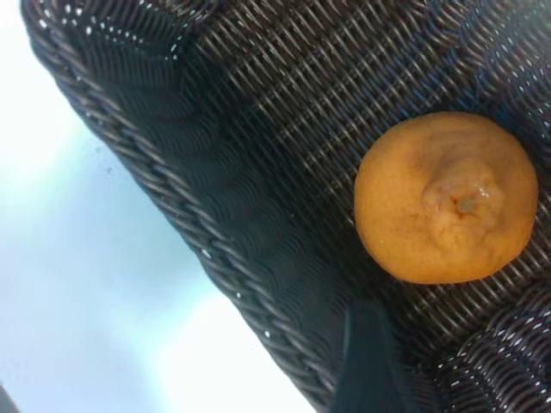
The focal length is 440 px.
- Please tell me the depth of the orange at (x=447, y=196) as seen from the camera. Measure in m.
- 0.176 m
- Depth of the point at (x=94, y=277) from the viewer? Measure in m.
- 0.267 m
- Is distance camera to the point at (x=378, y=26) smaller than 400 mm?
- Yes
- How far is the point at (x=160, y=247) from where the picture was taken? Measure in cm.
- 26.3 cm
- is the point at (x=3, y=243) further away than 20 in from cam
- No
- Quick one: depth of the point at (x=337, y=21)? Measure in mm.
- 228 mm
